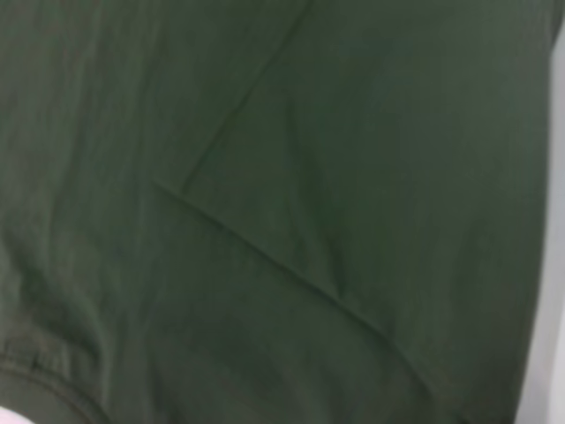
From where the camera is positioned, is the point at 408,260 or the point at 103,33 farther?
the point at 103,33

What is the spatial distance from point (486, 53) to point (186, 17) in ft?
0.525

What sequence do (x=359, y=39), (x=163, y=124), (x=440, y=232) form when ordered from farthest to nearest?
(x=163, y=124) → (x=359, y=39) → (x=440, y=232)

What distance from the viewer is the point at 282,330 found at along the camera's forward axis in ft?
0.766

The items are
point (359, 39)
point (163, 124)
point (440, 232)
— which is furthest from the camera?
point (163, 124)

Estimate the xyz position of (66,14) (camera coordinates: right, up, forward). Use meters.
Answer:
(-0.137, 0.124, 0.336)

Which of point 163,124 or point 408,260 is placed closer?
point 408,260

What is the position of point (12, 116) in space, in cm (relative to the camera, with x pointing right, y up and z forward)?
(-17.0, 6.0, 33.4)

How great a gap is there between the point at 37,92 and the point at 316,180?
0.198 meters

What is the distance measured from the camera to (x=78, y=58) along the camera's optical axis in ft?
1.061

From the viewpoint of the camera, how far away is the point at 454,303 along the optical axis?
0.209 metres

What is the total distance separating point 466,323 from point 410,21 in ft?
0.434

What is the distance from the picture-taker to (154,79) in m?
0.294

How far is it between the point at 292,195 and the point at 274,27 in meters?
0.088

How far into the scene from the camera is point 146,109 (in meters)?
0.292

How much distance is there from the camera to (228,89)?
0.271 meters

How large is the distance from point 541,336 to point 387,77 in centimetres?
12.3

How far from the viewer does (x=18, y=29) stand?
351 millimetres

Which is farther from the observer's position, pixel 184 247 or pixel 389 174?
pixel 184 247

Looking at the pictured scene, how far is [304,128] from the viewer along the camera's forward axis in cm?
24.9

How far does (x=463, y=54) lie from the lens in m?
0.227

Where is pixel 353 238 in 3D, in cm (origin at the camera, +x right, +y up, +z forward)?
(2.8, -1.1, 22.9)

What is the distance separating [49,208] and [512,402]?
25.0 centimetres
